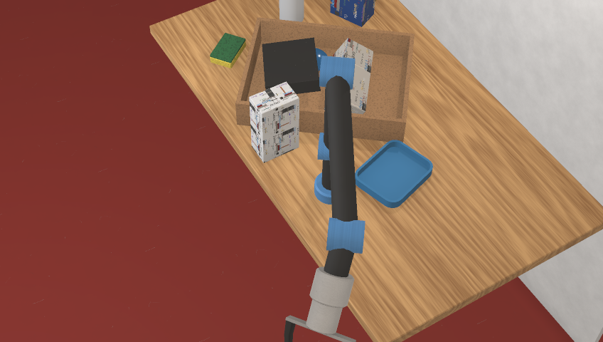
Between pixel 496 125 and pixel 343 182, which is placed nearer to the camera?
pixel 343 182

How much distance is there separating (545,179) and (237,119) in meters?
0.731

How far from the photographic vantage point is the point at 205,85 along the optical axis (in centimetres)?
230.3

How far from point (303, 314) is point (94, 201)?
2.693 ft

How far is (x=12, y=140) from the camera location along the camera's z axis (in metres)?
3.272

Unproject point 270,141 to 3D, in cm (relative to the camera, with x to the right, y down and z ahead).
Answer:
(-7.0, -6.7, 210.3)

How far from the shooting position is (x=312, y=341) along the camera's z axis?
9.148ft

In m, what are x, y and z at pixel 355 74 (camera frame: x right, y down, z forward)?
(0.130, -0.231, 2.216)

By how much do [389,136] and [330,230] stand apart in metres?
0.616

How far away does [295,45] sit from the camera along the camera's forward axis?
2.278m

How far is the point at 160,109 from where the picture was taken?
11.055 ft

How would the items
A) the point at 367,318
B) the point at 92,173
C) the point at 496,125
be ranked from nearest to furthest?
1. the point at 367,318
2. the point at 496,125
3. the point at 92,173

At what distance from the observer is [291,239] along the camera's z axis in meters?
3.018

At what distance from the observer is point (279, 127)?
82.03 inches

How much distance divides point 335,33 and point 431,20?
1.750 feet

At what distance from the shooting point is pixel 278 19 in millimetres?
2344

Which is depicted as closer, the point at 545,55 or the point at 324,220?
the point at 324,220
